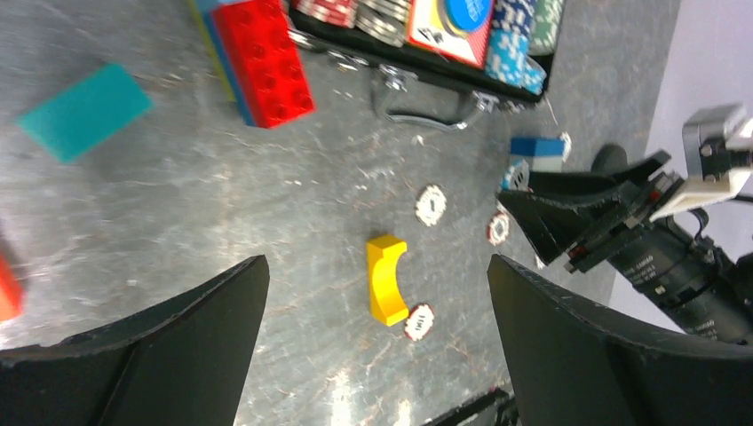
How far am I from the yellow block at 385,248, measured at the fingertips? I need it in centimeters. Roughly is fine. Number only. 17
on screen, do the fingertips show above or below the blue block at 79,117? below
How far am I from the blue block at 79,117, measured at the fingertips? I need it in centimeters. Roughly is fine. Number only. 16
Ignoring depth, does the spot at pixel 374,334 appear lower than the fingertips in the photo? yes
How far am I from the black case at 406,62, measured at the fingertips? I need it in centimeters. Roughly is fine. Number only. 18
